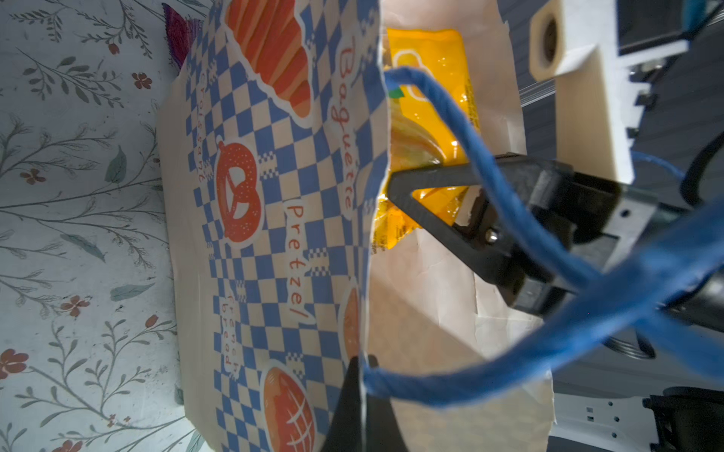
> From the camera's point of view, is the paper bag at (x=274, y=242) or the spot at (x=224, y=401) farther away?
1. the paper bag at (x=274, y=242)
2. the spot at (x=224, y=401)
2
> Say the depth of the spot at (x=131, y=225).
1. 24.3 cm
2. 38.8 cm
1
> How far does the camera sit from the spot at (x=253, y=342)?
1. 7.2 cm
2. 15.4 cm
2
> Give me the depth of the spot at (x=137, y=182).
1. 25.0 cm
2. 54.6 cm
1
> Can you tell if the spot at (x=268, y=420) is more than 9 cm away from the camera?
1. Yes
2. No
1
